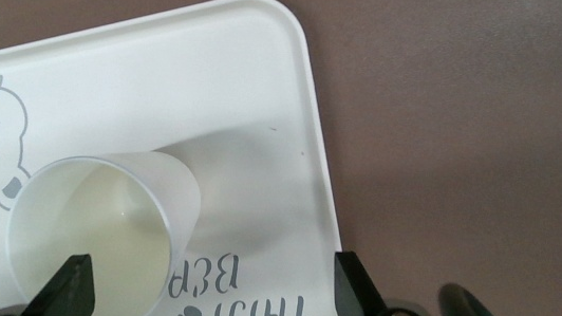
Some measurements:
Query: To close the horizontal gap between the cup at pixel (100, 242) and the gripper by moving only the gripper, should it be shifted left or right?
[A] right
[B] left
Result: [B]
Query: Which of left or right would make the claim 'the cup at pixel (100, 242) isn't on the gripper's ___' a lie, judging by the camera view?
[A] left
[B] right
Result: [A]
